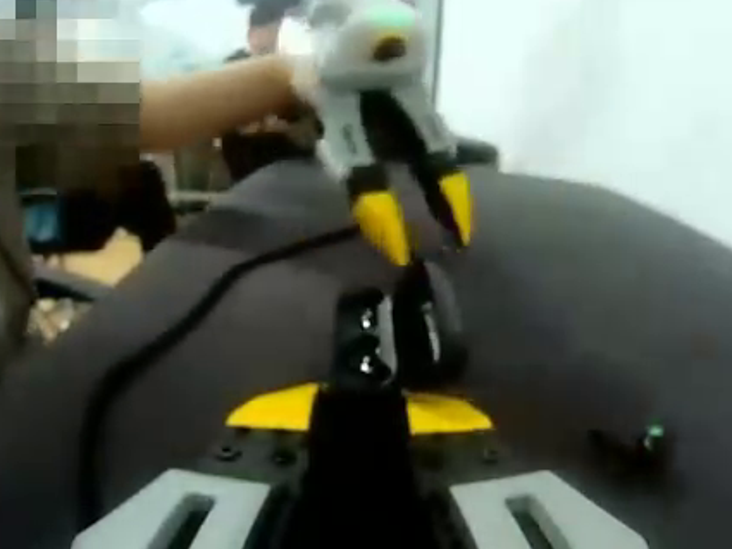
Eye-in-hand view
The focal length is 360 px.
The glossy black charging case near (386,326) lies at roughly 4.6 inches from the camera.
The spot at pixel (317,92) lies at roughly 9.1 inches from the camera.
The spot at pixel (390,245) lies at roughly 8.8 inches from the camera.
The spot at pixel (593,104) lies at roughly 26.9 inches from the camera.
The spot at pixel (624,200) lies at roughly 22.1 inches from the camera.
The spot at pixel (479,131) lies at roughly 57.4 inches from the camera.
